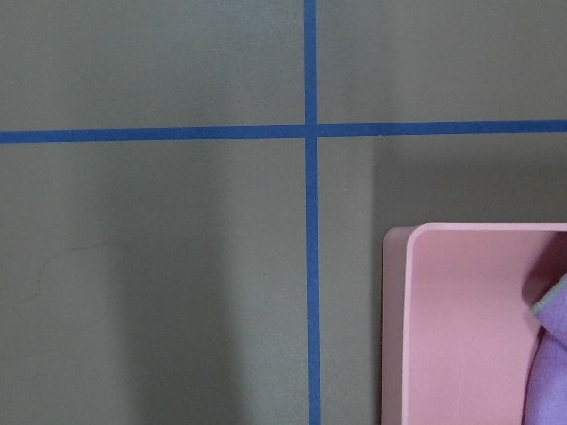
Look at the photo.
Input: In this image, is point x=242, y=320 over 90 centimeters away from the camera?
Output: No
Input: camera to point x=90, y=394 distance pls
Answer in centimeters. Tell me briefly.
Output: Depth: 36.4 centimeters.
Input: Quick one: depth of point x=390, y=240, in centimeters? Tell me briefly.
Output: 32.5 centimeters or so.
Input: Check whether the distance from the camera to point x=443, y=63 exceeds 80 centimeters.
Output: No
Input: How far does point x=484, y=234 sit from point x=90, y=394, in centimeters? Tell me briefly.
Output: Just about 35.3 centimeters.
Input: dist point x=215, y=361 to point x=443, y=63, in centimeters? Tell me briefly.
Output: Best guess: 30.7 centimeters.
